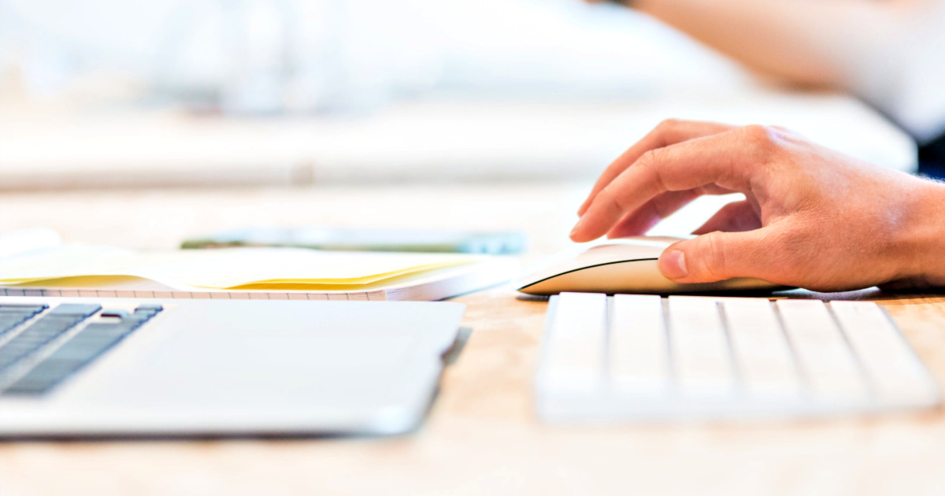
Question: The white computer mouse located at (620, 272) is how far from the camera? No need to be exact.
Answer: 42 centimeters.

Question: From the image, estimate how long the white computer mouse located at (620, 272) really is. No need to be exact.
Answer: 11 centimeters.

